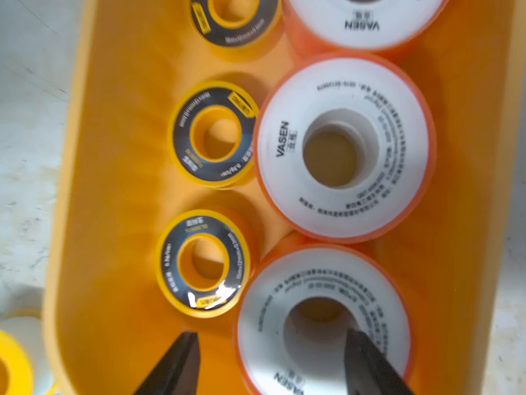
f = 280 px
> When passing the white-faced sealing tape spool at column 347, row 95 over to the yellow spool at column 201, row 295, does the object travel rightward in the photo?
no
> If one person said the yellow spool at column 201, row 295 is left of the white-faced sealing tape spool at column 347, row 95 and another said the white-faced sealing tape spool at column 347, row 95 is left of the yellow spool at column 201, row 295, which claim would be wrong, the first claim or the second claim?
the second claim
